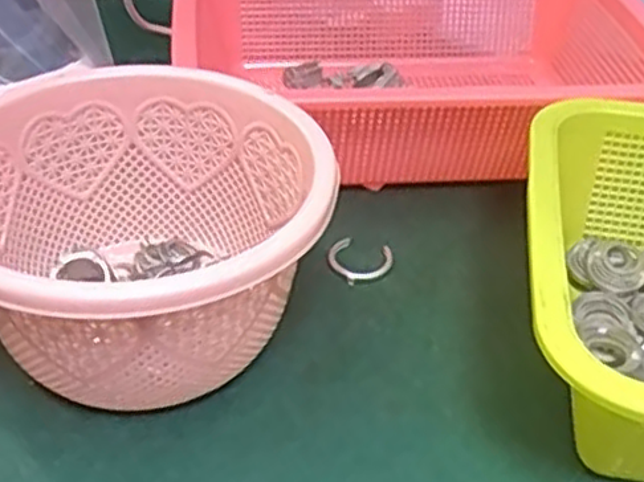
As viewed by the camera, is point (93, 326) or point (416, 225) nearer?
point (93, 326)

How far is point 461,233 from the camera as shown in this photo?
0.431 metres

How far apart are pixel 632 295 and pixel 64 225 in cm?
25.9

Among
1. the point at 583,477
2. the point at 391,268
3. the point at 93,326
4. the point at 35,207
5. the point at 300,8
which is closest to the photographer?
the point at 93,326

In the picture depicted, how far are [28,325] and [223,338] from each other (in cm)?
6.6

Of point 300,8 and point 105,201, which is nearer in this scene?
point 105,201

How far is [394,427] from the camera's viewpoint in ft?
1.108

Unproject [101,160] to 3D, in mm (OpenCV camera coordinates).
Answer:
(-100, -36, 385)

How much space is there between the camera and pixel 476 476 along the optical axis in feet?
1.042

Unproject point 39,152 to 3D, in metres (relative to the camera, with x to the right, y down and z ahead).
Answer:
(-0.120, -0.038, 0.363)

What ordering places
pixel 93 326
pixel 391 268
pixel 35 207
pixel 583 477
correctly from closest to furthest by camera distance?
pixel 93 326, pixel 583 477, pixel 35 207, pixel 391 268

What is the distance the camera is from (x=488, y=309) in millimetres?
385

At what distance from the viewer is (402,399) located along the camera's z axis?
34.9 centimetres

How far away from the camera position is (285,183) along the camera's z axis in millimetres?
367

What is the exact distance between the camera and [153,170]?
1.295 ft

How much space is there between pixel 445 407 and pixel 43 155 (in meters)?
0.200

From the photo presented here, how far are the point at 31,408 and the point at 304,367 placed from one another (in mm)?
109

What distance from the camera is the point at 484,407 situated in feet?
1.125

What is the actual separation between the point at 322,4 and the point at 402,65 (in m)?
0.065

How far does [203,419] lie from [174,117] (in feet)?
0.442

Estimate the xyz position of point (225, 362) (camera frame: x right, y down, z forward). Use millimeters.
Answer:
(-36, 46, 323)

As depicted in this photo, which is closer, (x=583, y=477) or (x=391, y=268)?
(x=583, y=477)

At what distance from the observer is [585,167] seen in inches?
15.63
